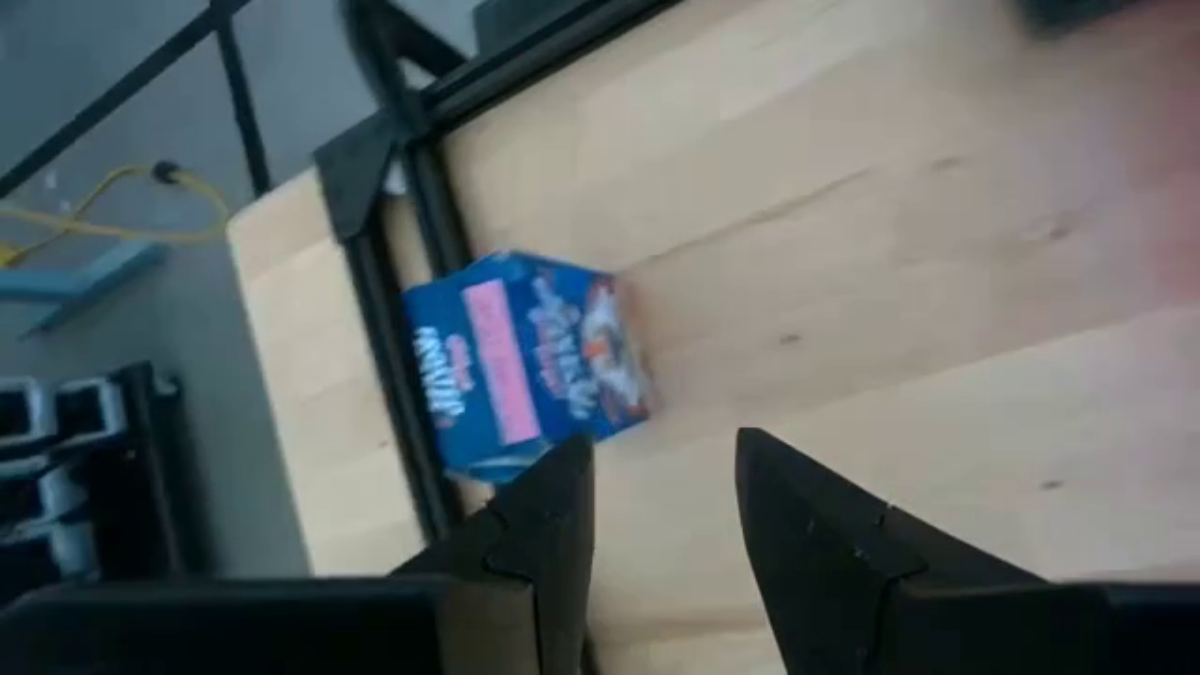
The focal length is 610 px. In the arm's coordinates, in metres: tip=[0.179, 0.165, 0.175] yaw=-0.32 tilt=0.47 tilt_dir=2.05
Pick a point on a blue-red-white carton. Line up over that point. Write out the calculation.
Blue-red-white carton: at (529, 366)
Where the gripper would land: (765, 375)
Offset right in the image ≈ -0.066 m
Offset up in the image ≈ 0.010 m
Image right, in the arm's axes = (cos(yaw), sin(yaw)) = (cos(-0.32), sin(-0.32)) = (0.949, -0.315)
Image up, in the arm's axes = (-sin(yaw), cos(yaw)) = (0.315, 0.949)
Move = offset right · image right + offset up · image up = -0.066 · (0.949, -0.315) + 0.010 · (0.315, 0.949) = (-0.059, 0.030) m
New position = tip + move = (0.179, 0.165) + (-0.059, 0.030) = (0.120, 0.195) m
Length of the move = √((-0.059)² + 0.030²) = 0.066 m
Lined up before the move (within 0.02 m)? 0.066 ≥ 0.02, so no
